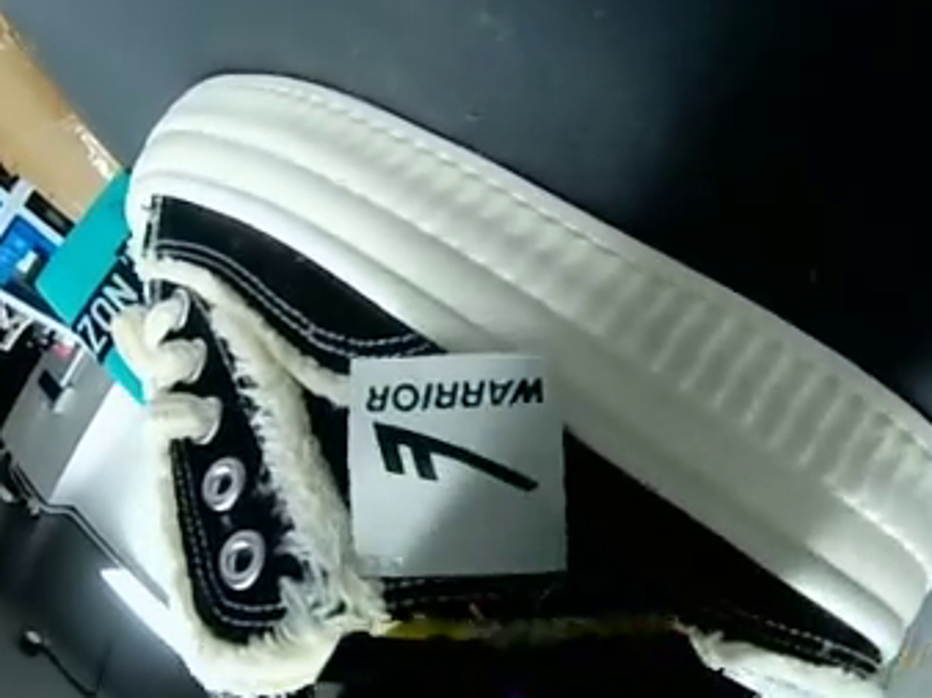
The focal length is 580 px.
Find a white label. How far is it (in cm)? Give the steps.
Location: (453, 437)
Edge pixels: (450, 358), (460, 575)
Size in pixels = √((460 − 450)² + (575 − 358)²) = 217 px
True size ≈ 3.6 cm
Depth = focal length × true size / size in pixels = 580 × 3.6 / 217 = 9.6 cm
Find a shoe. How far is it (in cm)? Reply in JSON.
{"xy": [759, 500], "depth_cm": 8.3}
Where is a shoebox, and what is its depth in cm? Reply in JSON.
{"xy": [86, 280], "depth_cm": 41.6}
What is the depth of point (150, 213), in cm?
12.3
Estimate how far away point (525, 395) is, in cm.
9.2
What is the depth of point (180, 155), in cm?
11.7
